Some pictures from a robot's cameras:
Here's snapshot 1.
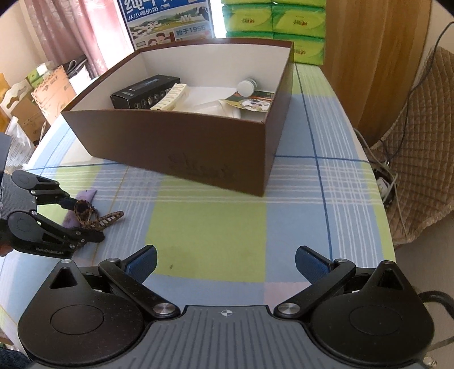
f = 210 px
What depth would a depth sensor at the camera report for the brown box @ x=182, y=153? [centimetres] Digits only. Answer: 24.8
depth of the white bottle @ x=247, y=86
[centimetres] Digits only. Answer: 35.9
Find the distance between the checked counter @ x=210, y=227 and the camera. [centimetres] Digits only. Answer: 25.6
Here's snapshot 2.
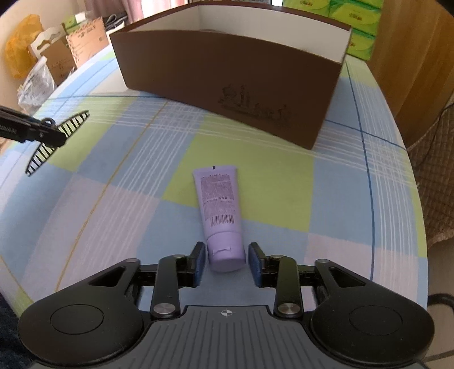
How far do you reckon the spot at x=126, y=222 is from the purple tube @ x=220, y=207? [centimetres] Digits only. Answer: 11.2
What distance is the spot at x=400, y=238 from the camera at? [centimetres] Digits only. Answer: 17.6
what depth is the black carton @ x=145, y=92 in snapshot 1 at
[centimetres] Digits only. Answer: 34.7
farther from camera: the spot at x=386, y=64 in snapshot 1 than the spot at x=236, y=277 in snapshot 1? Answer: yep
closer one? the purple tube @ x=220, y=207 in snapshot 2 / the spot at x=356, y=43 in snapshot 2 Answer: purple tube @ x=220, y=207 in snapshot 2
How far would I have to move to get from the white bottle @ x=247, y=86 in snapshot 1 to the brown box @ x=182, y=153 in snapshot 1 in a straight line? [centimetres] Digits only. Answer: 21.0
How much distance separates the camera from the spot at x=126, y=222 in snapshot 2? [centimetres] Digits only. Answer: 20.2
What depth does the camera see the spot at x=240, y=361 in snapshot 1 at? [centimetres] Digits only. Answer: 3.8
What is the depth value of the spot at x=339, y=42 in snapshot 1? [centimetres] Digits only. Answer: 46.9
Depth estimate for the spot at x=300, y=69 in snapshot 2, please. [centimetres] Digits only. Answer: 16.4
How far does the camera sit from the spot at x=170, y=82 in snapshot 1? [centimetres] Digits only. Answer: 38.0
